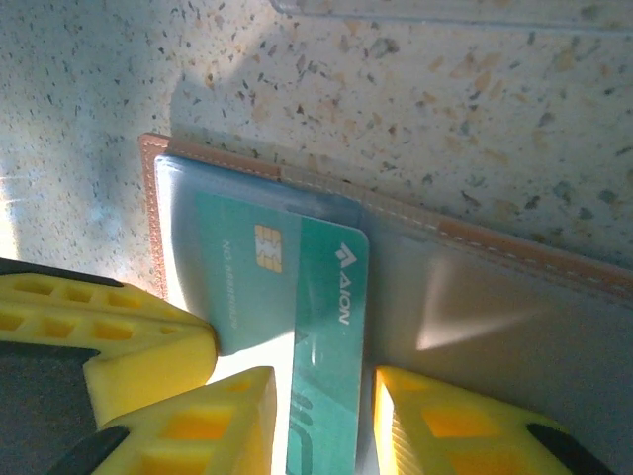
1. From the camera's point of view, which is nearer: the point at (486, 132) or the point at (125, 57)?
The point at (486, 132)
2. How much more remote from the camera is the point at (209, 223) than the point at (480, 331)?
3.0 cm
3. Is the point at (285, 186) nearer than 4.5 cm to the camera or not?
No
